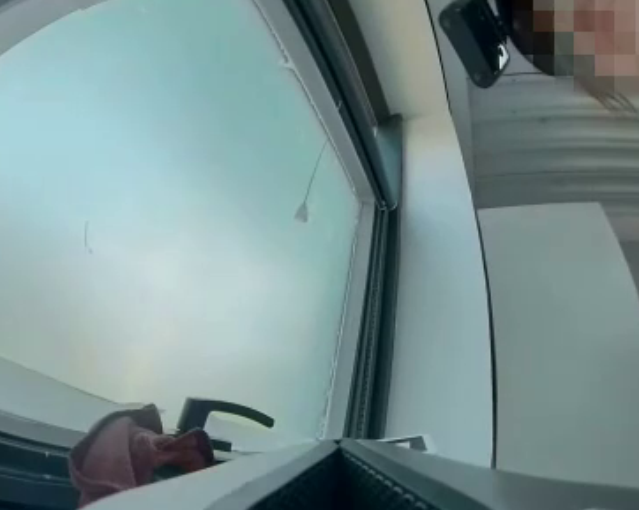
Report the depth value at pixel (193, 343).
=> It's roughly 27.7 centimeters from the lens.
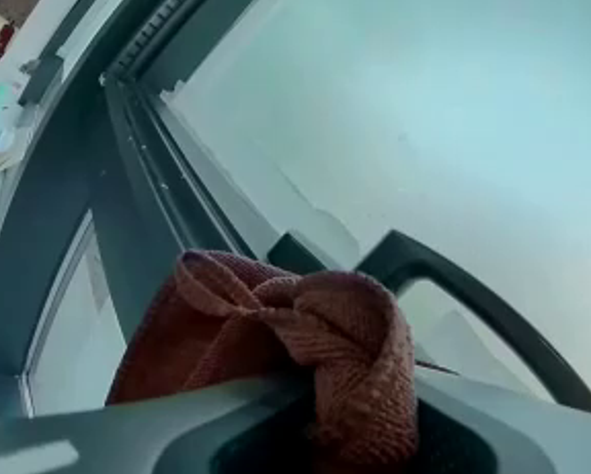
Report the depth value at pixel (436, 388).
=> It's roughly 6.9 centimeters from the lens.
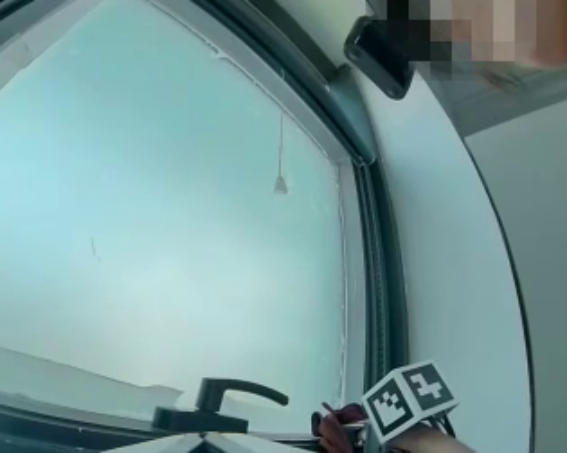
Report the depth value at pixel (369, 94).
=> It's roughly 113.2 centimeters from the lens.
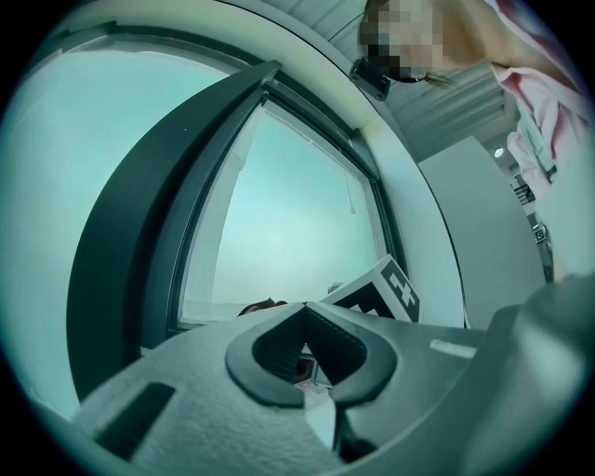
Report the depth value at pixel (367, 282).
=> It's roughly 8.6 centimeters from the lens.
